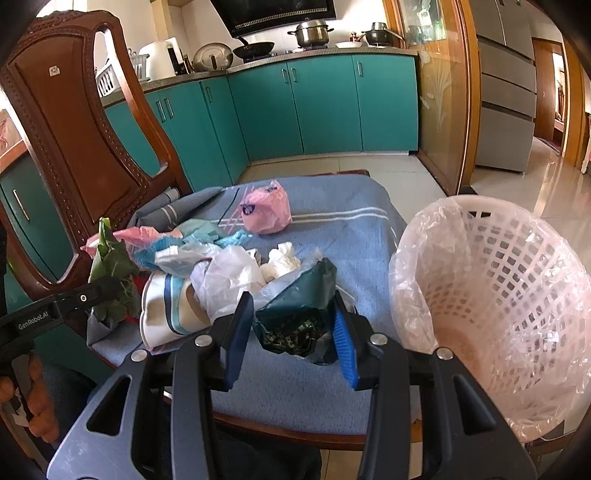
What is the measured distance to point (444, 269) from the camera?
0.24m

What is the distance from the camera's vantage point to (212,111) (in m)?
1.12

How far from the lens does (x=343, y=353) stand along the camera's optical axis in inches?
3.20

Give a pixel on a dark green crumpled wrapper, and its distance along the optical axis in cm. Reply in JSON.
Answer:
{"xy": [296, 314], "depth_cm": 10.1}

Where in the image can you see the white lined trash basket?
(499, 303)

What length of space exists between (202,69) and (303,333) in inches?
74.43

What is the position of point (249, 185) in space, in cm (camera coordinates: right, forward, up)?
(-8.6, 43.5, 10.8)

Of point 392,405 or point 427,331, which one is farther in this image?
point 427,331

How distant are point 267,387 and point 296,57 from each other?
1.58m

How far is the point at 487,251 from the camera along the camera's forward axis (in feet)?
0.77

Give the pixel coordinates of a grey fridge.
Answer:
[506, 85]

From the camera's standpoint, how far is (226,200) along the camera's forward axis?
0.42 m

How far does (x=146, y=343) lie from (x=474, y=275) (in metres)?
0.44

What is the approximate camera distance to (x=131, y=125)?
58.9 cm

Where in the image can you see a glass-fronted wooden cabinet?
[440, 103]

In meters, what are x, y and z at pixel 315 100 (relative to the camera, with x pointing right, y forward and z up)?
(0.147, 1.293, 0.914)

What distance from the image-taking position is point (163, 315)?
0.19 metres

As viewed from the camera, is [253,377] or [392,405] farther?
[253,377]

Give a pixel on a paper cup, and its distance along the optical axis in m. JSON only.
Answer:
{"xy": [166, 314], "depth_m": 0.191}

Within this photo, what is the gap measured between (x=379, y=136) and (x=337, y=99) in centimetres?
39.0

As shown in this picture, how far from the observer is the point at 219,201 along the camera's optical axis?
419 millimetres

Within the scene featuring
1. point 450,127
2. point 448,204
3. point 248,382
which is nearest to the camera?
point 248,382

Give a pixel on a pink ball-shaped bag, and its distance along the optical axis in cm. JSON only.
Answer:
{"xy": [266, 212], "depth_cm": 28.4}
